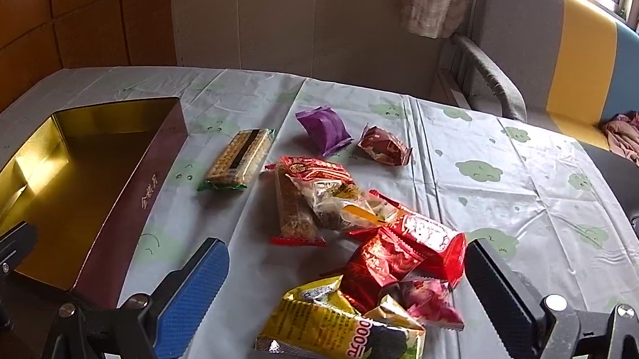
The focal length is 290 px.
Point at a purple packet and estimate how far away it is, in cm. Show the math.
Location: (321, 123)
Opposite edges: (312, 109), (339, 148)
Apparent size = √((339 − 312)² + (148 − 109)²) = 47 px
True size ≈ 5.8 cm
Depth = focal length × true size / apparent size = 290 × 5.8 / 47 = 35.8 cm
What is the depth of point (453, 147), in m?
0.394
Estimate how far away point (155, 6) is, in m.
1.084
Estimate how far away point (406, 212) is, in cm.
26.9
